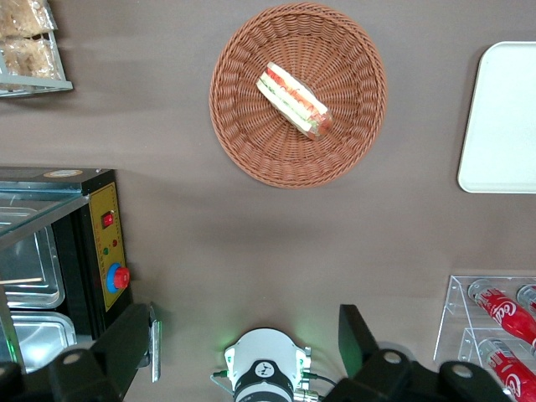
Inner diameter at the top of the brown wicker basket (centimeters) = 27.6
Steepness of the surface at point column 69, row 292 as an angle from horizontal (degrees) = 10
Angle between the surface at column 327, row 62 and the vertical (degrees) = 89
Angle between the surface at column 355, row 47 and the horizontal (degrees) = 63
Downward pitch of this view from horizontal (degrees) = 73
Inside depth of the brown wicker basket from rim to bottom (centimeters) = 4.8
